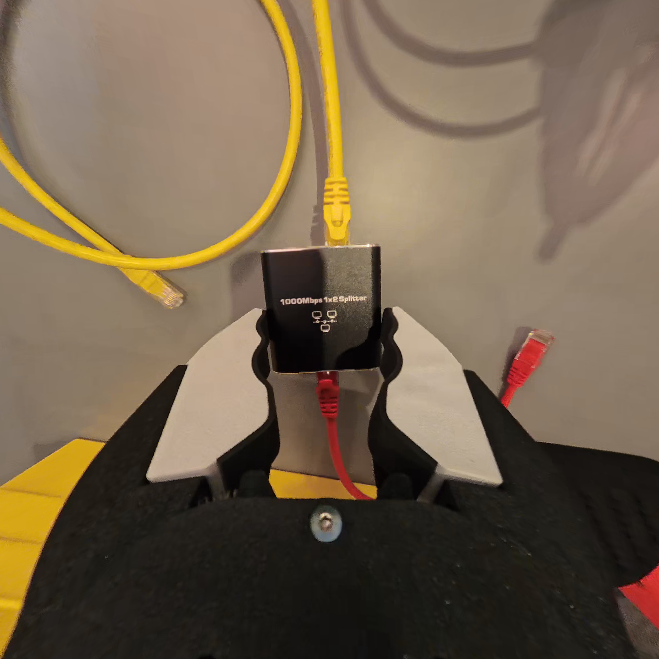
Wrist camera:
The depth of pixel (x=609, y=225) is 16.2cm.
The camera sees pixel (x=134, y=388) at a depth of 19.6cm.
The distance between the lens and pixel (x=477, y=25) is 13.4cm.
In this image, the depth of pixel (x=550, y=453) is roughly 20.2cm.
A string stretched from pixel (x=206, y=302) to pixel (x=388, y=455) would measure 15.0cm.
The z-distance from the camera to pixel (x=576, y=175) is 15.4cm.
